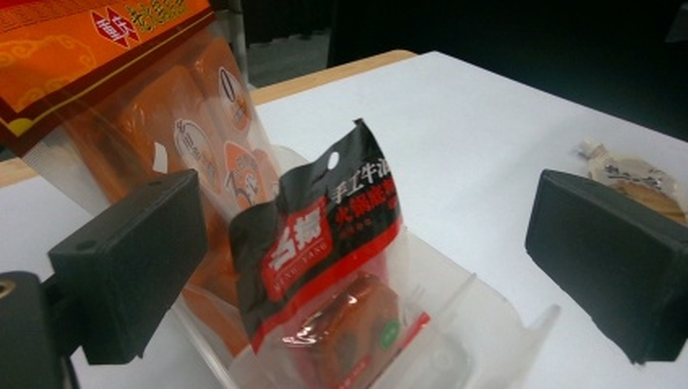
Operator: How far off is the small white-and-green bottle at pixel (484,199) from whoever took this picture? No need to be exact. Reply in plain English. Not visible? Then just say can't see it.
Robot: can't see it
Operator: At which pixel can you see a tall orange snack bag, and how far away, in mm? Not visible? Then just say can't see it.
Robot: (106,49), 110 millimetres
